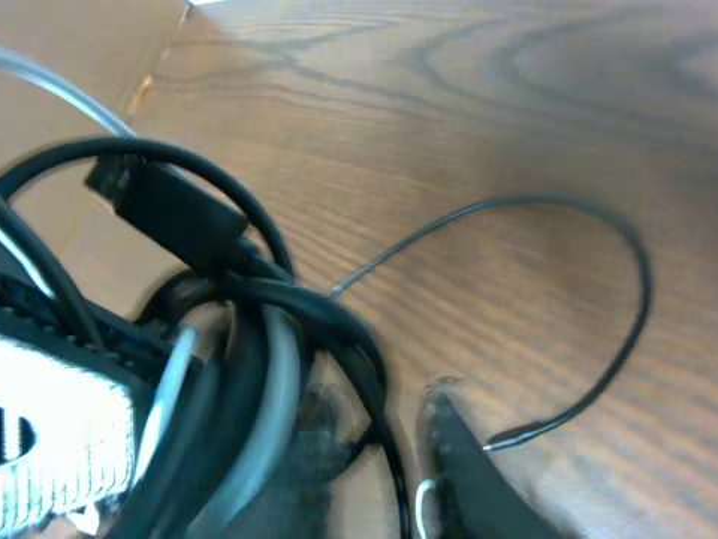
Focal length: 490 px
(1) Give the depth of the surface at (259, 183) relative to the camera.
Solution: Roughly 49.6 centimetres.
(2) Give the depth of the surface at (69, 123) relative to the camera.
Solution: Roughly 70.8 centimetres.
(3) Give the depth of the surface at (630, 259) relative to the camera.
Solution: Roughly 26.3 centimetres.
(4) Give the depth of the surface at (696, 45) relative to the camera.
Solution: Roughly 28.0 centimetres.
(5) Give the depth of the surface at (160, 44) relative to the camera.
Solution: Roughly 76.0 centimetres.
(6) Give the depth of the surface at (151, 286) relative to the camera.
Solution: Roughly 55.0 centimetres.
